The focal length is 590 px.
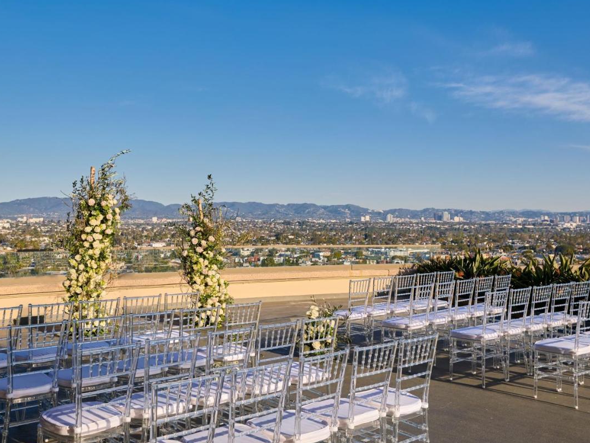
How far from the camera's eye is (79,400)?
3.94m

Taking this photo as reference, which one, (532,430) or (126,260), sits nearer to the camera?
(532,430)

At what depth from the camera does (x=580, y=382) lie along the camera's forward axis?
7.38 m

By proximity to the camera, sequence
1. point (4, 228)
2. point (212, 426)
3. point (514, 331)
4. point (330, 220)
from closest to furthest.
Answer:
point (212, 426) → point (514, 331) → point (4, 228) → point (330, 220)

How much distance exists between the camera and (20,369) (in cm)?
732

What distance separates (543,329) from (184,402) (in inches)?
232

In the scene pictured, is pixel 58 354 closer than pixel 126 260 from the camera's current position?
Yes

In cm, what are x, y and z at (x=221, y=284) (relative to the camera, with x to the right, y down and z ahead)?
(-115, 98, 917)

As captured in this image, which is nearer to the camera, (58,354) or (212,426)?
(212,426)

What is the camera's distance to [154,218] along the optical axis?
22534 mm

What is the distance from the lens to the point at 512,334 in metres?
7.72

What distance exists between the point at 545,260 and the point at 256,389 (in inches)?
369

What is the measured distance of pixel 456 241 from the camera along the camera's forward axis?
1957 cm

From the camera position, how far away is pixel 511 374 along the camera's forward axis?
7.79 m

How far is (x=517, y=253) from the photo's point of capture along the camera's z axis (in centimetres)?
1453

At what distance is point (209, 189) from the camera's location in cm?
933

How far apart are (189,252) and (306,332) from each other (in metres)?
2.56

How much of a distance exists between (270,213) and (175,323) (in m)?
36.6

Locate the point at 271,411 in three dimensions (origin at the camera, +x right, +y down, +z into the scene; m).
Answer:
(-0.16, 1.30, 4.04)

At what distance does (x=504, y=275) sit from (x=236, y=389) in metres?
8.94

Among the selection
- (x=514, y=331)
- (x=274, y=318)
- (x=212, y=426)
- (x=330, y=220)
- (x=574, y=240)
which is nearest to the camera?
(x=212, y=426)

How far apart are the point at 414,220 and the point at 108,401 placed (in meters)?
48.8

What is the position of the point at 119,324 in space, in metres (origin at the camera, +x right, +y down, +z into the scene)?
(-1.95, 1.14, 6.56)
